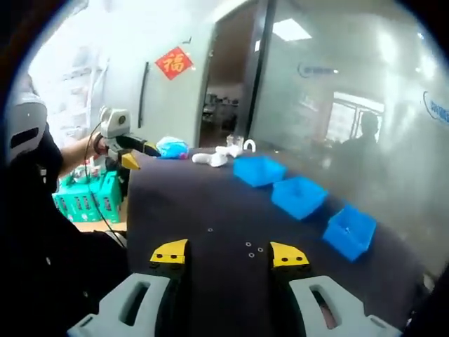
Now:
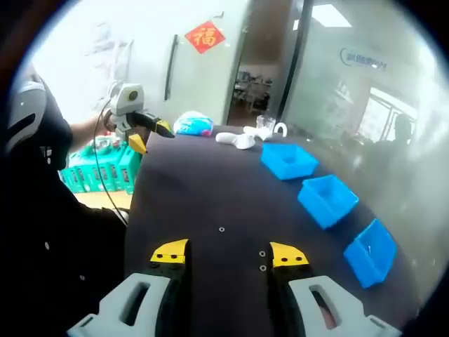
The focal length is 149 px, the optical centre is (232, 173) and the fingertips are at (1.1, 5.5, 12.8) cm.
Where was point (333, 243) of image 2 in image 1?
[311, 230]
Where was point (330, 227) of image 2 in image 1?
[305, 218]
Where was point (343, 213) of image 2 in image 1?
[315, 205]
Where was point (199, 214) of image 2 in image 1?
[190, 220]
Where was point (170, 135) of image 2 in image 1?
[157, 154]
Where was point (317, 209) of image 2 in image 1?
[290, 205]
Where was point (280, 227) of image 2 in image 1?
[261, 224]
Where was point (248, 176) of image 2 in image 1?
[225, 187]
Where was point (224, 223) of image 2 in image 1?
[212, 225]
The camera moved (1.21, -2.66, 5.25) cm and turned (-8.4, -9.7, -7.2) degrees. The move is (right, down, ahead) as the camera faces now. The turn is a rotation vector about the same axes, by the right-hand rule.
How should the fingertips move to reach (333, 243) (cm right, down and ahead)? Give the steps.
Same point in image 1: (311, 230)
Lens distortion: too large to triangulate
Estimated depth ≈ 23.3 cm
Right of the camera ≈ 21.0 cm
Down from the camera ≈ 14.6 cm
Offset = (right, down, depth) - fingertips = (21.0, 14.6, 23.3) - (1.1, 5.5, 12.8) = (19.9, 9.1, 10.5) cm
Would the fingertips close on that exact spot? no
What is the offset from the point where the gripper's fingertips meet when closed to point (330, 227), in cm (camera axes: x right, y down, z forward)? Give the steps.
Same point in image 1: (305, 218)
Lens distortion: too large to triangulate
Estimated depth ≈ 27.2 cm
Right of the camera ≈ 22.5 cm
Down from the camera ≈ 12.3 cm
Offset = (right, down, depth) - fingertips = (22.5, 12.3, 27.2) - (1.1, 5.5, 12.8) = (21.4, 6.8, 14.4) cm
Would the fingertips close on that exact spot? no
